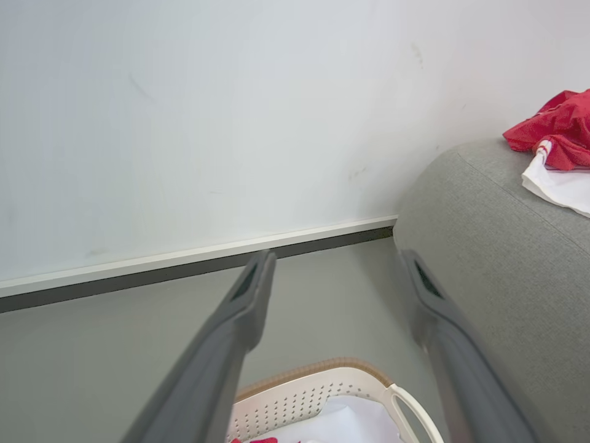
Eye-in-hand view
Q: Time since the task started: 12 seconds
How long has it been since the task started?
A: 12 seconds
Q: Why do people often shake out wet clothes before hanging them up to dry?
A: Shaking them out helps remove wrinkles and lets them dry more evenly.
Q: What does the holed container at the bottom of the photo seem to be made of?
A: Mostly plastic
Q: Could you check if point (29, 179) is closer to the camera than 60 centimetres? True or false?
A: true
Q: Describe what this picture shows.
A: A two-fingered gripper is held above a cream basket on a grey floor, with a white wall behind and red and white cloth lying on a grey padded piece of furniture to the right.
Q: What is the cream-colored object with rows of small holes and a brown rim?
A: It is a basket.
